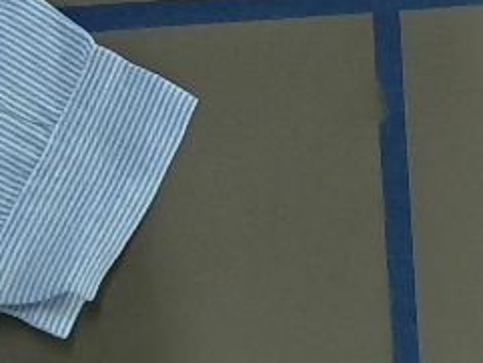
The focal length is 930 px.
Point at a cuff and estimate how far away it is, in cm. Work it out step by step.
Location: (83, 203)
Edges: (24, 320), (149, 73)
Apparent span = √((149 − 24)² + (320 − 73)²) = 277 px
Actual span ≈ 10.2 cm
Depth = focal length × actual span ÷ apparent span = 930 × 10.2 ÷ 277 = 34.2 cm
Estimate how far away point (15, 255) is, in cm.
33.7
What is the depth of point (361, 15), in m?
0.34
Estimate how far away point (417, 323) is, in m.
0.34
